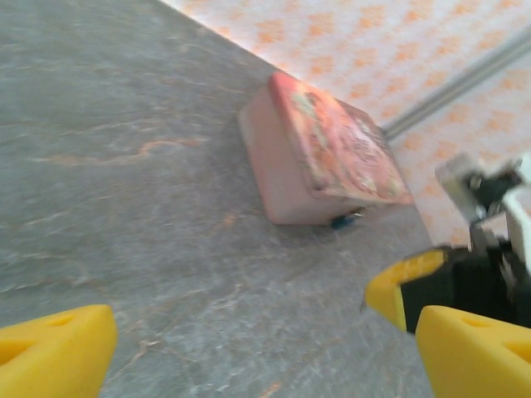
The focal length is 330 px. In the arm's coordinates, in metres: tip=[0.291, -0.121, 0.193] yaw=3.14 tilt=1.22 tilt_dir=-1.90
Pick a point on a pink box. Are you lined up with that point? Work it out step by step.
Pink box: at (323, 150)
Spot straight below the gripper: (77, 386)
Offset right in the picture ≈ 0.172 m
Offset up in the picture ≈ 0.251 m
Picture right, in the arm's axes = (cos(yaw), sin(yaw)) = (cos(3.14), sin(3.14)) = (-1.000, 0.002)
Picture up, in the arm's axes = (-sin(yaw), cos(yaw)) = (-0.002, -1.000)
Move = offset right × picture right + offset up × picture up = 0.172 × (-1.000, 0.002) + 0.251 × (-0.002, -1.000) = (-0.173, -0.251) m
New position = tip + move = (0.291, -0.121) + (-0.173, -0.251) = (0.118, -0.372) m
Distance to move = √((-0.173)² + (-0.251)²) = 0.305 m
Lined up (within 0.02 m)? 0.305 ≥ 0.02, so no
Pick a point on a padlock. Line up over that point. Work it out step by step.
Padlock: at (343, 221)
Spot straight below the gripper: (77, 386)
Offset right in the picture ≈ 0.269 m
Offset up in the picture ≈ 0.218 m
Picture right, in the arm's axes = (cos(yaw), sin(yaw)) = (cos(3.14), sin(3.14)) = (-1.000, 0.002)
Picture up, in the arm's axes = (-sin(yaw), cos(yaw)) = (-0.002, -1.000)
Move = offset right × picture right + offset up × picture up = 0.269 × (-1.000, 0.002) + 0.218 × (-0.002, -1.000) = (-0.269, -0.217) m
New position = tip + move = (0.291, -0.121) + (-0.269, -0.217) = (0.022, -0.338) m
Distance to move = √((-0.269)² + (-0.217)²) = 0.346 m
Lined up already (within 0.02 m)? 0.346 ≥ 0.02, so no
